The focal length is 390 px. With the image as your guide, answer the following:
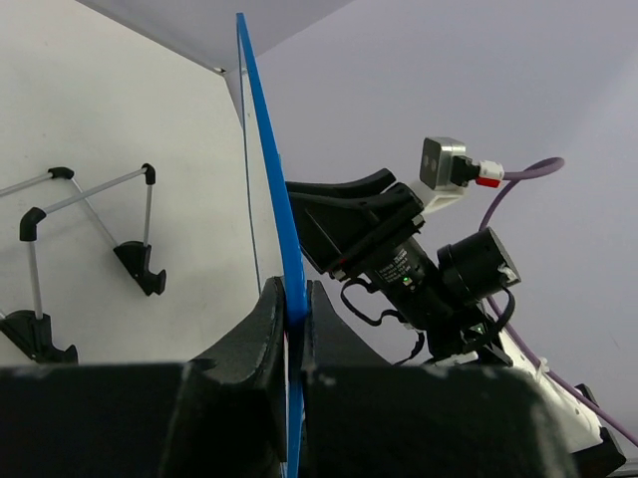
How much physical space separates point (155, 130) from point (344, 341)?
60.0cm

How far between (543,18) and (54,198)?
84.0 cm

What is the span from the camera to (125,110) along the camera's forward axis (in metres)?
0.55

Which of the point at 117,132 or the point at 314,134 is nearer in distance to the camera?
the point at 117,132

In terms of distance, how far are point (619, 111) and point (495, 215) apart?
0.27 meters

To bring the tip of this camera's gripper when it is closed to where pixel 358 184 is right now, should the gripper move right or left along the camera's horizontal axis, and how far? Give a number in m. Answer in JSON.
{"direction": "right", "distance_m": 0.043}

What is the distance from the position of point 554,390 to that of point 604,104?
0.55 m

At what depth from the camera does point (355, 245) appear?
1.051ft

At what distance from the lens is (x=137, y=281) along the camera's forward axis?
0.47 m

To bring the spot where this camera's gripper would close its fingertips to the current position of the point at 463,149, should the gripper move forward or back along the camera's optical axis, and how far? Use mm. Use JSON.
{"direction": "forward", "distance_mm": 176}

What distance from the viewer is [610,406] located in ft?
2.40

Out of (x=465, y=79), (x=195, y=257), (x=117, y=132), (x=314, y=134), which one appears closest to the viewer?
(x=117, y=132)

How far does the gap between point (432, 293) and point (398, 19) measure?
2.199ft

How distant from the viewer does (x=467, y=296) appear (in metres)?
0.35

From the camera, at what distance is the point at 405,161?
818 millimetres

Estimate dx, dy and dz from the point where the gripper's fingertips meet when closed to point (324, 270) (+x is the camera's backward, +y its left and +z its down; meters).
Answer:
(-0.176, -0.011, 0.005)

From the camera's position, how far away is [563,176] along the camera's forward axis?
72.4 cm

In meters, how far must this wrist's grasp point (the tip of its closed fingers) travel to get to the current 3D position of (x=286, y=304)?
0.04

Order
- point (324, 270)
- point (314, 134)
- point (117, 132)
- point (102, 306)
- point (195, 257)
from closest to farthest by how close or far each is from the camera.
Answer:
1. point (324, 270)
2. point (102, 306)
3. point (117, 132)
4. point (195, 257)
5. point (314, 134)

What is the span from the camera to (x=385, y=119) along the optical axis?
823mm

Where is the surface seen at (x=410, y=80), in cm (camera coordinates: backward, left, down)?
(-80.0, -19.1, -33.5)

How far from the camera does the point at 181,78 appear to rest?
0.71 metres

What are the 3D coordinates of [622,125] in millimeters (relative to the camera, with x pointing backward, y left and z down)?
(-687, -543, -209)

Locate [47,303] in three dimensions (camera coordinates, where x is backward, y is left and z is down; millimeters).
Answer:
(-365, 254, 56)

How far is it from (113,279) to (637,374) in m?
0.89

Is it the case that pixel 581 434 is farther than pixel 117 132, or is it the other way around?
pixel 117 132

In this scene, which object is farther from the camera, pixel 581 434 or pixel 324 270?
pixel 581 434
